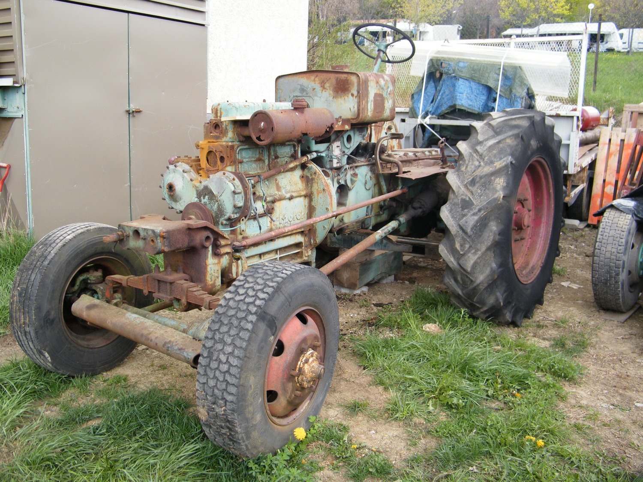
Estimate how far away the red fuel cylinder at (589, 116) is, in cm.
754.3
